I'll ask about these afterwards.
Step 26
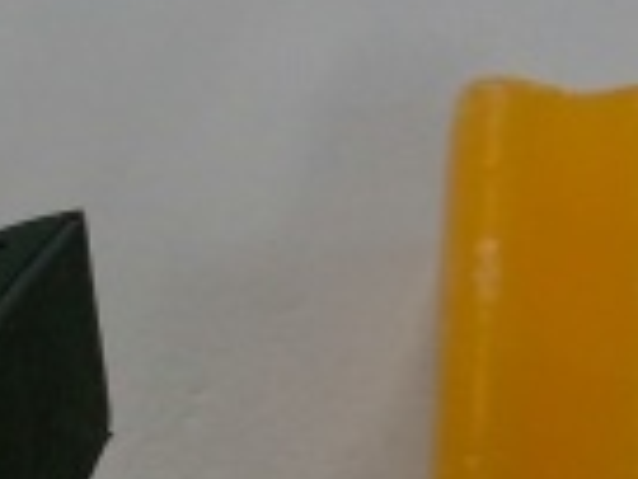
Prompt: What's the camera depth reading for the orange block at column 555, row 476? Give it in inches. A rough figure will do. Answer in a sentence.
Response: The camera sees the orange block at column 555, row 476 at a depth of 5 in.

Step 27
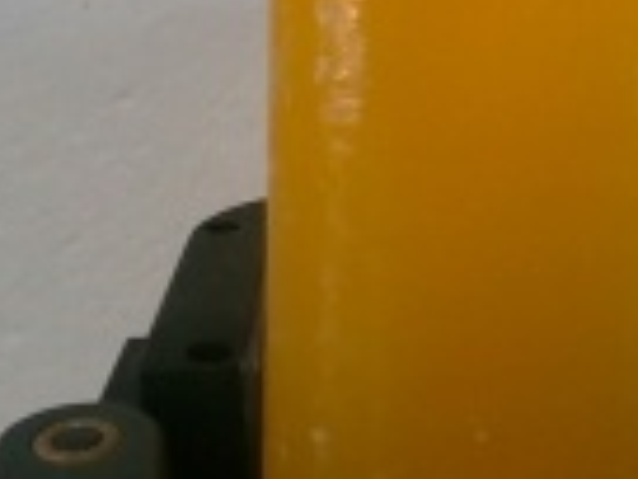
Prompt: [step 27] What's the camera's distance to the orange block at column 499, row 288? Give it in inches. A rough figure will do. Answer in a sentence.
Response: The depth at the orange block at column 499, row 288 is 3 in.

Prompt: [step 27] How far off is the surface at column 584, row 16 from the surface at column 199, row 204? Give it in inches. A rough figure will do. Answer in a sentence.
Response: The real-world distance between the surface at column 199, row 204 and the surface at column 584, row 16 is approximately 3 in.

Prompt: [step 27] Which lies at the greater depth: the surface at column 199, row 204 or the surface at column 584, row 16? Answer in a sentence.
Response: From the camera's viewpoint, the farther of the surface at column 199, row 204 and the surface at column 584, row 16 is the surface at column 199, row 204.

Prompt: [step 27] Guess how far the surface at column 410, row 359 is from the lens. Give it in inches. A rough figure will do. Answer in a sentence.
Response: The distance from the camera to the surface at column 410, row 359 comes out to 3 in.

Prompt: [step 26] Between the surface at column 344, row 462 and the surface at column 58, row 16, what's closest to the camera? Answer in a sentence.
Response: Checking the surface at column 344, row 462 against the surface at column 58, row 16, the one with less depth is the surface at column 344, row 462.

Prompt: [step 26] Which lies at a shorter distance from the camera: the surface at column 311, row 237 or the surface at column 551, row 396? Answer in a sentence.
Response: Between the surface at column 311, row 237 and the surface at column 551, row 396, the one that comes first in depth is the surface at column 551, row 396.

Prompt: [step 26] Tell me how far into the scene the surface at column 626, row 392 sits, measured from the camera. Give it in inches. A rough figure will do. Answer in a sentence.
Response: Looking through the camera, the surface at column 626, row 392 is about 5 in away.

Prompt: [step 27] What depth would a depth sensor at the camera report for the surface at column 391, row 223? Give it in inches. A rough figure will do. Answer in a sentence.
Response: Looking through the camera, the surface at column 391, row 223 is about 3 in away.

